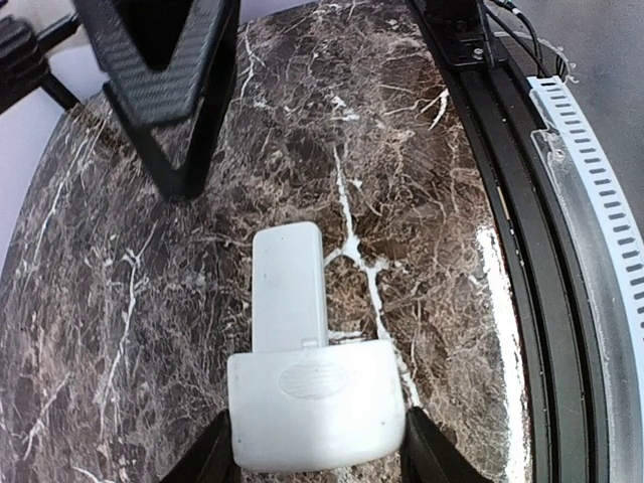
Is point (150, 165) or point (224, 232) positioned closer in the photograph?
point (150, 165)

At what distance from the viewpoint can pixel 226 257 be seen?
29.1 cm

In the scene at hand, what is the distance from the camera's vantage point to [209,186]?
1.086 feet

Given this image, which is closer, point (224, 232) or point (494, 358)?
point (494, 358)

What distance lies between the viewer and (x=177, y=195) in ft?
0.414

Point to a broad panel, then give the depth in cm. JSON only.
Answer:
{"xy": [317, 397], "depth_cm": 8.8}

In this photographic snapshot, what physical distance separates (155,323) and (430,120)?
30.9 centimetres

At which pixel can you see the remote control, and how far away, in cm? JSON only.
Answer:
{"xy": [289, 283], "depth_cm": 24.3}

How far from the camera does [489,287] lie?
0.715 ft

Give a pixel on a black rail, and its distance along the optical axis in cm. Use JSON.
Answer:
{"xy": [503, 201], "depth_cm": 24.4}

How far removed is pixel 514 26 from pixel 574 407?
39.2 centimetres

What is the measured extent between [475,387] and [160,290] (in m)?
0.273

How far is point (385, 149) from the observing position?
28.8 centimetres

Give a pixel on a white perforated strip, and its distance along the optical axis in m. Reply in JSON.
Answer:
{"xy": [594, 181], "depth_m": 0.216}

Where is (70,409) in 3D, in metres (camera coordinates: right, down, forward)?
(-0.258, 0.177, 0.275)

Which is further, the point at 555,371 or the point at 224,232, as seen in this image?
the point at 224,232

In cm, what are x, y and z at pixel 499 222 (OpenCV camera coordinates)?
(14.0, -1.5, 23.4)

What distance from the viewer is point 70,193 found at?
422mm

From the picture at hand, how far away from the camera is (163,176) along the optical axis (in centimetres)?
12.6

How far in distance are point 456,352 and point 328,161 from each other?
0.190 meters

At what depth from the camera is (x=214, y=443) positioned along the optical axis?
0.240 feet
